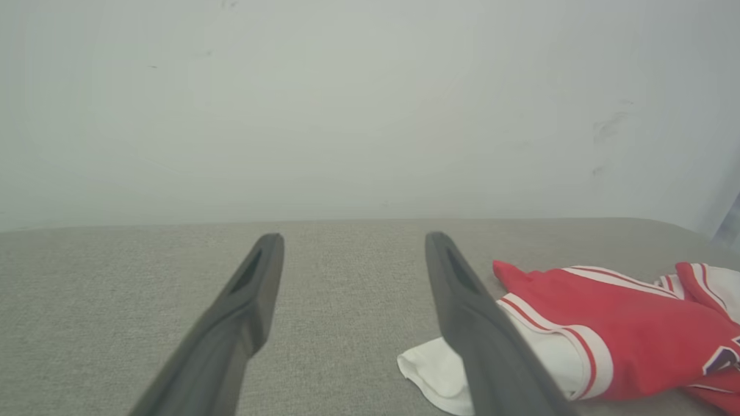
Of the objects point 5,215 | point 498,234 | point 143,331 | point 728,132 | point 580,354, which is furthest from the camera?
point 728,132

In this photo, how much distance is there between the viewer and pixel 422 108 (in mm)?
629

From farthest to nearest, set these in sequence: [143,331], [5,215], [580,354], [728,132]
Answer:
[728,132]
[5,215]
[143,331]
[580,354]

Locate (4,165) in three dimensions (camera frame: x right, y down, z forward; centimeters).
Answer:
(-55.6, -6.6, 51.6)

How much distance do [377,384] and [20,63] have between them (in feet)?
2.059

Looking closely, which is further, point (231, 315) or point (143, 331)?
point (143, 331)

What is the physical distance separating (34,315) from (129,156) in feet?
1.160

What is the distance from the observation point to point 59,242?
14.54 inches

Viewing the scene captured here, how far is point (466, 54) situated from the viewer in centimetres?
60.6

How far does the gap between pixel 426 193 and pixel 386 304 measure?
419mm

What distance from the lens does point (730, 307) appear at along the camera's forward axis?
32.5 cm

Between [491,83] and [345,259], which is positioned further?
[491,83]

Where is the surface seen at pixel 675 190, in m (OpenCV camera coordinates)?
(0.749, -0.043, 0.860)

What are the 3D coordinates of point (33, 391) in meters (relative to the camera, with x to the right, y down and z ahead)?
(-0.210, 0.114, 0.206)

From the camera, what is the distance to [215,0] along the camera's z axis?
0.495 meters

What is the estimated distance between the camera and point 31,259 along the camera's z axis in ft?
1.100

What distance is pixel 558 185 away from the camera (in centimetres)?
77.1

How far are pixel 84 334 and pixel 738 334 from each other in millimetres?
460

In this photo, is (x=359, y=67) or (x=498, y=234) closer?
(x=498, y=234)

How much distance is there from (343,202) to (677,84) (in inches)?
29.01

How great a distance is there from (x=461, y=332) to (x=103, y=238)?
17.31 inches

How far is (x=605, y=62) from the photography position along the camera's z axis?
26.46 inches

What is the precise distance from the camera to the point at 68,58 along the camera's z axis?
1.583 feet
